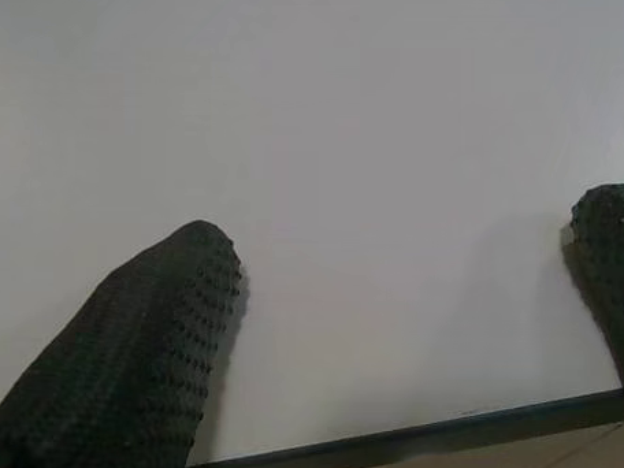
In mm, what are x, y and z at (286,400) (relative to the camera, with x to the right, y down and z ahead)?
(-4, 28, 96)

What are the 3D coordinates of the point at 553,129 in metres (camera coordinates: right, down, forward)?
(0.053, -0.023, 0.118)

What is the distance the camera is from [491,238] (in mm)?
106

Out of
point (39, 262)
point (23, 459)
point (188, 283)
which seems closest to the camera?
point (23, 459)

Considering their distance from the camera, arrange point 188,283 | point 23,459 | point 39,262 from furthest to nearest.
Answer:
1. point 39,262
2. point 188,283
3. point 23,459

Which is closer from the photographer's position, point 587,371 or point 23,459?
point 23,459

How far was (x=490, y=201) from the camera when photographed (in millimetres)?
110

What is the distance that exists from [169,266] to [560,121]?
0.089 meters

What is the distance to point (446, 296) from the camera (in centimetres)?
10.2

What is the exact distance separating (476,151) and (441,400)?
5.4cm

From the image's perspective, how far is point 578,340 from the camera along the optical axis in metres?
0.091

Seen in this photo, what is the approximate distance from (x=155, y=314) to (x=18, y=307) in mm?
57

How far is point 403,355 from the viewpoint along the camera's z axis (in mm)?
98

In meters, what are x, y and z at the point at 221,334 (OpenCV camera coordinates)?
(-0.015, 0.017, 0.099)

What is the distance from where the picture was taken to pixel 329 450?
90mm

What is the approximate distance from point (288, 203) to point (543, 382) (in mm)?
61

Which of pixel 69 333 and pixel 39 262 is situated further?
pixel 39 262

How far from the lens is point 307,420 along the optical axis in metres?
0.094

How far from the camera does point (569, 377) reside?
8.9cm

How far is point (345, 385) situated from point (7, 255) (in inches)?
3.01

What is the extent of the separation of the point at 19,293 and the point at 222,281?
4.6 centimetres

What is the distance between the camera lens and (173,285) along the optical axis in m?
0.077

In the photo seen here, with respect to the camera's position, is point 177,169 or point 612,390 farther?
point 177,169
